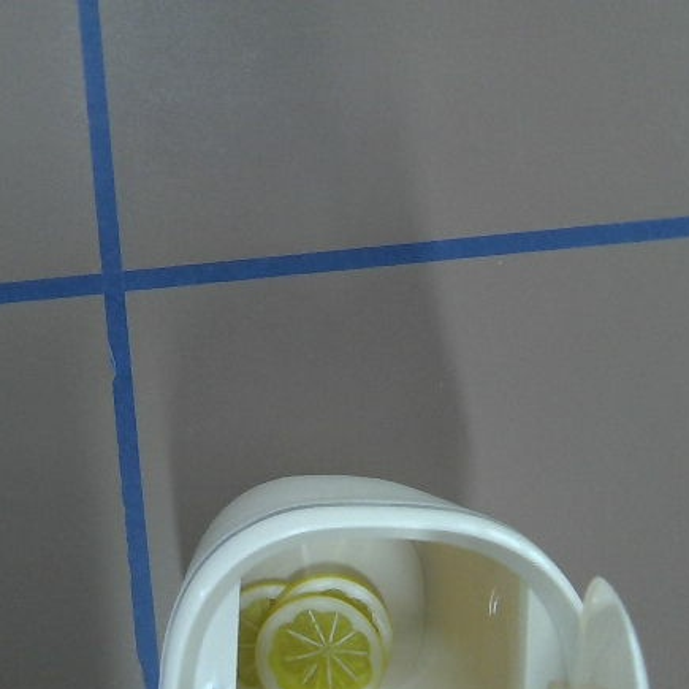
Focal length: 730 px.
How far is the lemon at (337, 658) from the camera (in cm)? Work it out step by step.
True size ≈ 5.9 cm
Endpoints: (255, 658), (384, 658)
Size in the image = 384 - 255 = 129 px
Depth = focal length * true size / size in the image = 730 * 5.9 / 129 = 33.4 cm
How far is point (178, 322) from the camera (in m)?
0.354
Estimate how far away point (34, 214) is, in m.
0.353
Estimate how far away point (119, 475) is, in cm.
35.2
